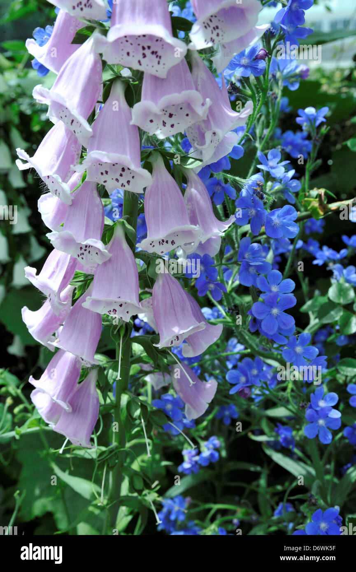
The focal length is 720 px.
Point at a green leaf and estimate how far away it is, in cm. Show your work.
Pixel: (292, 466)
Endpoints: (263, 448), (315, 480)
Apparent size = √((315 - 263)² + (480 - 448)²) = 61 px
True size ≈ 3.5 cm
Depth = focal length · true size / apparent size = 720 · 3.5 / 61 = 41.3 cm
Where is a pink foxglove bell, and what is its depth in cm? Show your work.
Pixel: (217, 119)
Endpoints: (197, 54), (218, 159)
Apparent size = √((218 - 197)² + (159 - 54)²) = 107 px
True size ≈ 4.5 cm
Depth = focal length · true size / apparent size = 720 · 4.5 / 107 = 30.3 cm
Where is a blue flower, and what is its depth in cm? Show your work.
Pixel: (275, 312)
Endpoints: (259, 319), (296, 300)
Apparent size = √((296 - 259)² + (319 - 300)²) = 42 px
True size ≈ 2.0 cm
Depth = focal length · true size / apparent size = 720 · 2.0 / 42 = 34.3 cm
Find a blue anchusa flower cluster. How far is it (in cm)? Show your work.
Pixel: (200, 456)
Endpoints: (179, 471), (220, 442)
Apparent size = √((220 - 179)² + (471 - 442)²) = 50 px
True size ≈ 3.0 cm
Depth = focal length · true size / apparent size = 720 · 3.0 / 50 = 43.2 cm
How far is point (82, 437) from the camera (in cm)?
33.8
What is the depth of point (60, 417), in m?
0.347
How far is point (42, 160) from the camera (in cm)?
30.7
